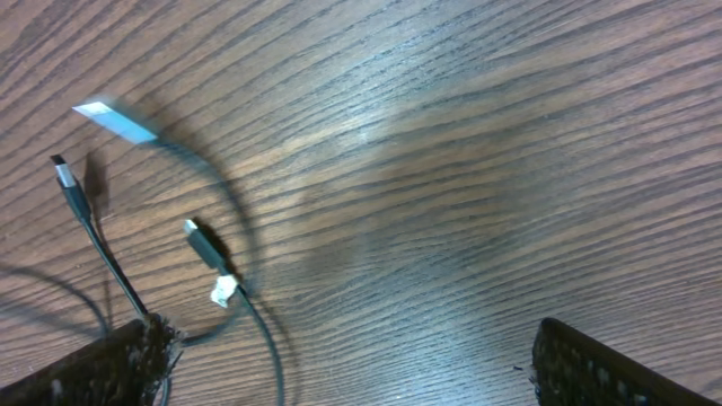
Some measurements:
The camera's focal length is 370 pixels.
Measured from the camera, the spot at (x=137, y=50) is 173 mm away.
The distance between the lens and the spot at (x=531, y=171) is 155 mm.
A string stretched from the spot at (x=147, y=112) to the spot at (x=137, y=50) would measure 29 mm.
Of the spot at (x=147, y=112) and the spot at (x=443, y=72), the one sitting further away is the spot at (x=147, y=112).
